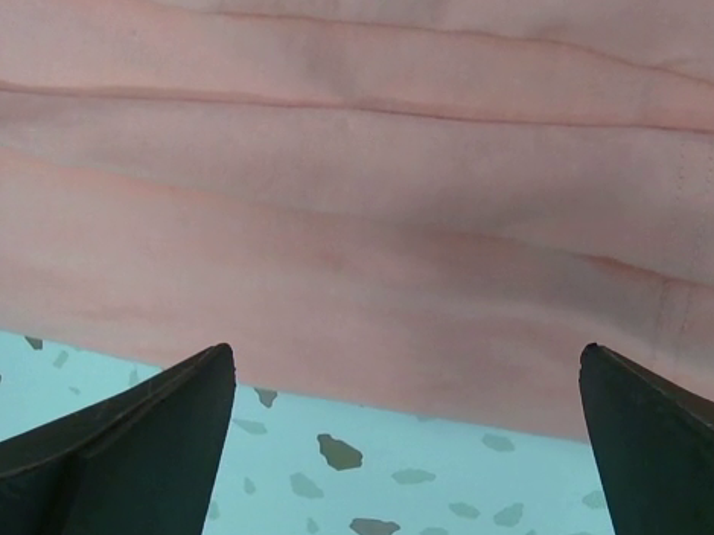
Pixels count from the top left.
From the tips of the fingers, how far is it to the pink cloth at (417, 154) in cm?
Answer: 6.5 centimetres.
